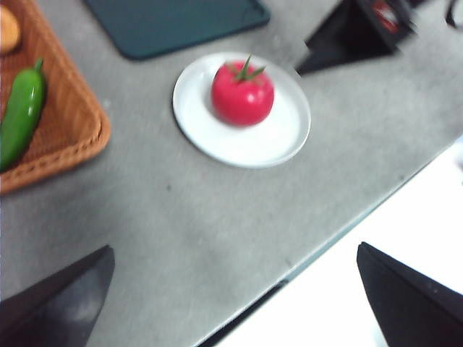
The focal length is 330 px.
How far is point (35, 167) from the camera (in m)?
0.290
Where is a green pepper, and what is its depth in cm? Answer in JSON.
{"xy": [22, 117], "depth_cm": 33.3}
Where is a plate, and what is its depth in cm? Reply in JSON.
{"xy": [262, 144], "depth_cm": 42.8}
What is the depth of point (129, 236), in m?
0.339
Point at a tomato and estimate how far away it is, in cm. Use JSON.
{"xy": [241, 90], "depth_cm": 38.6}
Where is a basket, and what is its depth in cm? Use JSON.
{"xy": [73, 131], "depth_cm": 35.5}
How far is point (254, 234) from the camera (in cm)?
37.1
